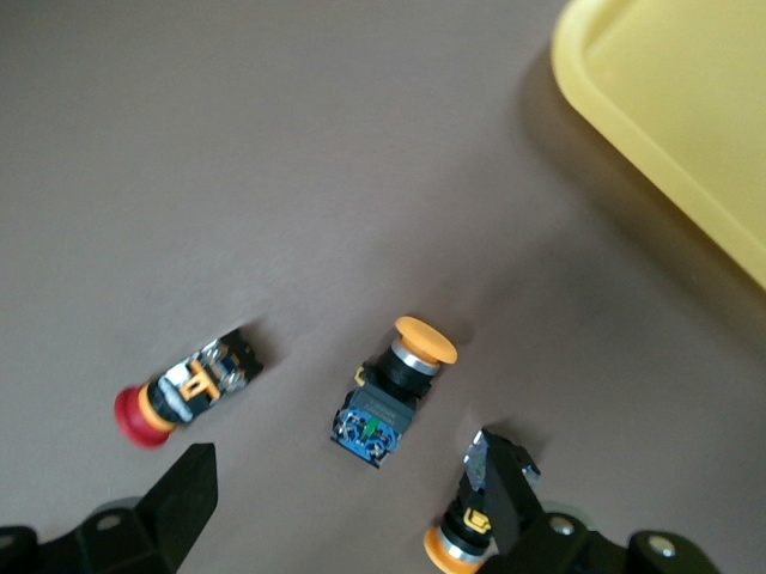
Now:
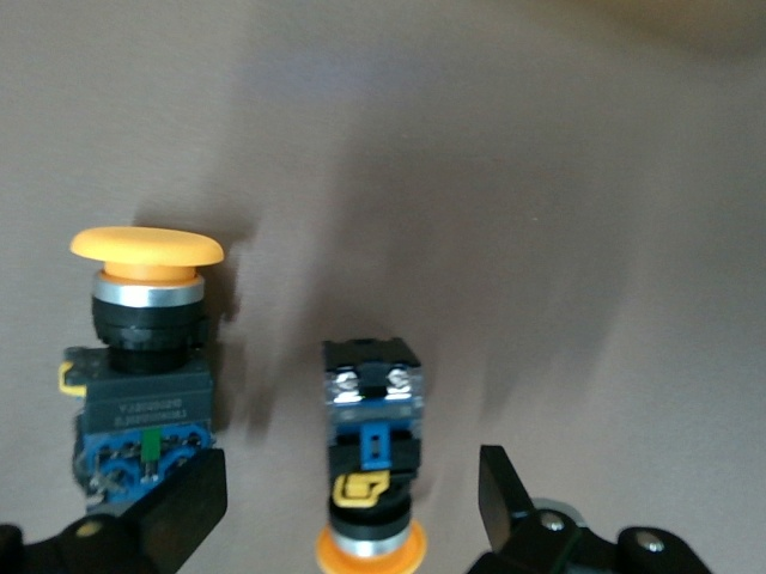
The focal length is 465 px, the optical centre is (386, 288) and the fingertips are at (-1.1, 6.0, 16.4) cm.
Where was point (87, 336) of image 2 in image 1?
[374, 359]
